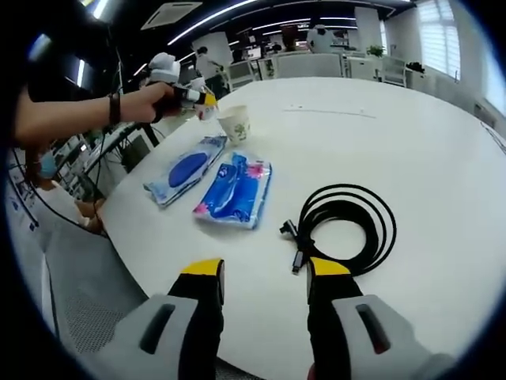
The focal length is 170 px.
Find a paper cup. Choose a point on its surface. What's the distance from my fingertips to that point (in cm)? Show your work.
Where the fingertips would meet: at (274, 253), depth ≈ 12.8 cm
Paper cup: at (236, 124), depth ≈ 34.0 cm
Forward = object depth − fingertip depth = 34.0 − 12.8 = 21.2 cm
Right of the fingertips ≈ -6.5 cm
Down from the fingertips ≈ -18.6 cm
Straight-line distance = √(forward² + right² + down²) = √(21.2² + (-6.5)² + (-18.6)²) = 28.9 cm
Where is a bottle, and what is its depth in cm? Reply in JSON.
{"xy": [209, 108], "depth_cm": 36.7}
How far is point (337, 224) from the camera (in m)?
0.192
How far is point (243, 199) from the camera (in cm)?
24.8
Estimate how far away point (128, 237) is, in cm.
25.6
